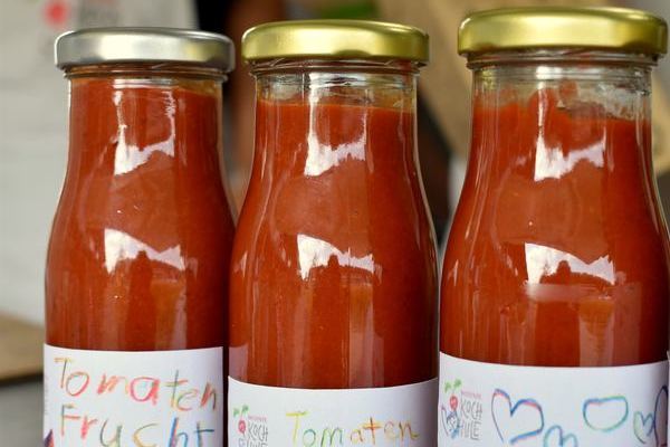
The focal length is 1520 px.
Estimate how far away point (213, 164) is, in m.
0.41
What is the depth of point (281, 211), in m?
0.37
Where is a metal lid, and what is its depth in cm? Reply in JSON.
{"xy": [563, 29], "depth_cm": 33.1}
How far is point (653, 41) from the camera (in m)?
0.34
